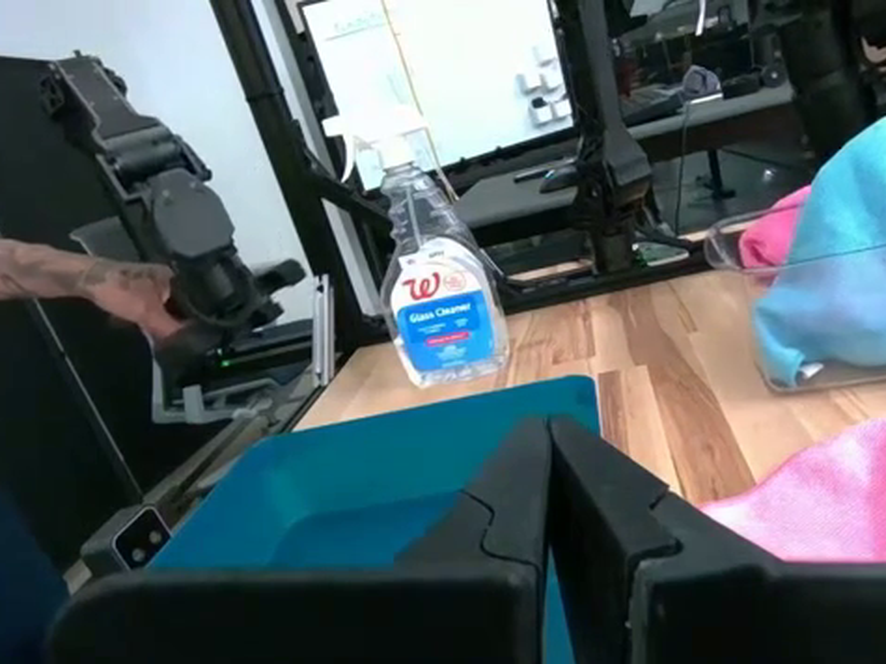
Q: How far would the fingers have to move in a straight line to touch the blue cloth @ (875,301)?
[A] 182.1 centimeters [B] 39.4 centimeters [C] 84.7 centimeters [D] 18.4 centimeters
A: B
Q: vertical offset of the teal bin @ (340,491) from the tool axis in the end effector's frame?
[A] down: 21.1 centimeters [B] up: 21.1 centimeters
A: A
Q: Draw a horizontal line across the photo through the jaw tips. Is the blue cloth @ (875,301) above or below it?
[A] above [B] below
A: A
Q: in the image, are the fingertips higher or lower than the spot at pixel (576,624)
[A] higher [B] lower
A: A
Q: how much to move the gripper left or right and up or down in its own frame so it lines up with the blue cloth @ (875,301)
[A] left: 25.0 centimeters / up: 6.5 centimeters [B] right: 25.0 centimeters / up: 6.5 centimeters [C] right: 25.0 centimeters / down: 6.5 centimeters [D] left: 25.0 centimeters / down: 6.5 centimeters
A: C
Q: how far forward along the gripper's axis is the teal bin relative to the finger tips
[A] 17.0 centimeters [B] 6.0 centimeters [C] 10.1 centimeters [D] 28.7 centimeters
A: D
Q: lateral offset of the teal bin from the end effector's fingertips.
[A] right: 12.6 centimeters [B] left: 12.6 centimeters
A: B
